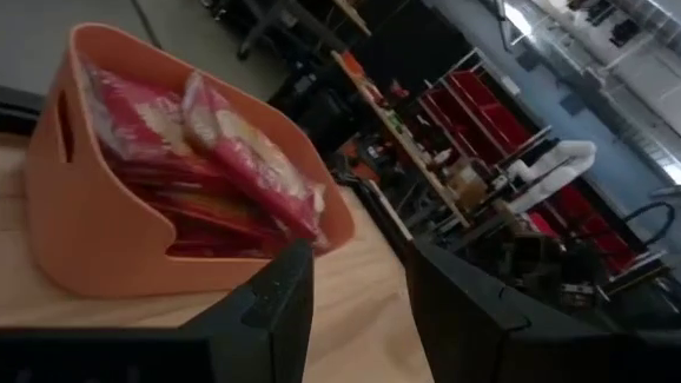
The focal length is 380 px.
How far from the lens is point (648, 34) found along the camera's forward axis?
3.862 m

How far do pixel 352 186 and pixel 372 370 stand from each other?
0.495 metres

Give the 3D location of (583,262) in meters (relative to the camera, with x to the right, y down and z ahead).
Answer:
(0.382, 0.111, 0.607)

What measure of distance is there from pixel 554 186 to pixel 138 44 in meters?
2.904

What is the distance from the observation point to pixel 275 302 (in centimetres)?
6.6

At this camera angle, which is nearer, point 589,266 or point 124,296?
point 124,296

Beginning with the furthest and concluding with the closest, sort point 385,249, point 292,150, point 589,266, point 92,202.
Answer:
1. point 385,249
2. point 589,266
3. point 292,150
4. point 92,202

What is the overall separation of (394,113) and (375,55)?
103.2 cm

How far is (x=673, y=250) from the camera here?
13.609 ft

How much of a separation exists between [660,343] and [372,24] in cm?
455.5

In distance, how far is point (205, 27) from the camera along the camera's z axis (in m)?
3.295

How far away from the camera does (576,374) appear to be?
46 millimetres

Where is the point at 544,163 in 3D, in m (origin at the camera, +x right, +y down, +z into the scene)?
(1.430, -0.198, 2.701)

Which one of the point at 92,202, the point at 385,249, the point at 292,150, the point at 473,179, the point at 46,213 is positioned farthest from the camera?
the point at 473,179

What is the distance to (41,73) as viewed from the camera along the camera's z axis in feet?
5.185

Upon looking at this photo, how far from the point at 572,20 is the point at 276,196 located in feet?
16.628

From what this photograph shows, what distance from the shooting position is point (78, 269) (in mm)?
249

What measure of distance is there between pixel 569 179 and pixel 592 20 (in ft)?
8.603

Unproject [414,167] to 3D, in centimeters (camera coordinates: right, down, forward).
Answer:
(59.7, -19.2, 313.1)

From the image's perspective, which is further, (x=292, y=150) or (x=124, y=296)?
(x=292, y=150)

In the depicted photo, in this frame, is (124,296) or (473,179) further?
(473,179)

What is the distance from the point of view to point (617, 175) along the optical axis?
4420 mm

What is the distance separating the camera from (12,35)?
1.583 meters
